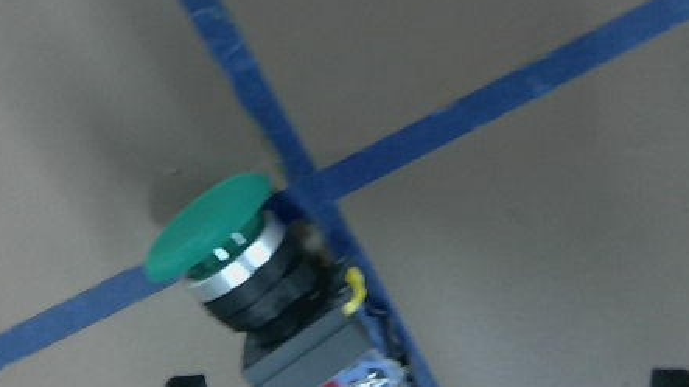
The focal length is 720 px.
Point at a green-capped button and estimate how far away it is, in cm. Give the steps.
Position in the image: (223, 221)
Opposite edges: (151, 279), (269, 185)
Size in pixels = √((269 − 151)² + (279 − 185)²) = 151 px
Real size ≈ 3.6 cm
Depth = focal length × real size / size in pixels = 720 × 3.6 / 151 = 17.2 cm
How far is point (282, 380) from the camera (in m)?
0.182
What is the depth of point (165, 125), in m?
0.200
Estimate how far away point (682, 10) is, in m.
0.202
